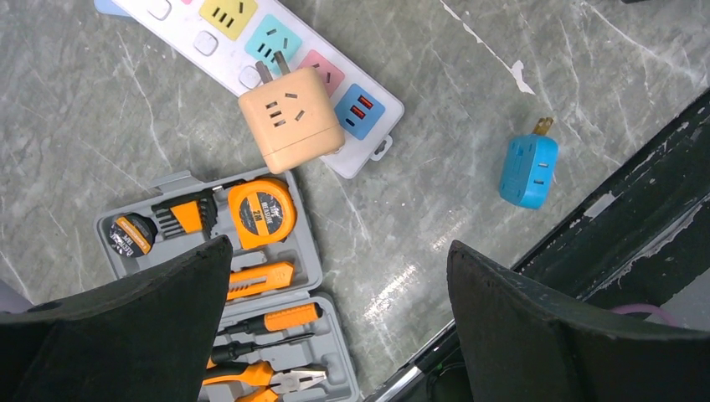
### Check whether the end effector's approach axis comes within 1in of the beige plug at (287,108).
A: No B: Yes
A

### The small blue adapter at (531,158), relative to the gripper: left side or right side?
A: left B: right
B

### Test item: indicate whether the socket at (272,39) is located left or right of the gripper.
A: left B: right
A

### how far forward must the claw go to be level with the beige plug at (287,108)
A: 5in B: 7in
A

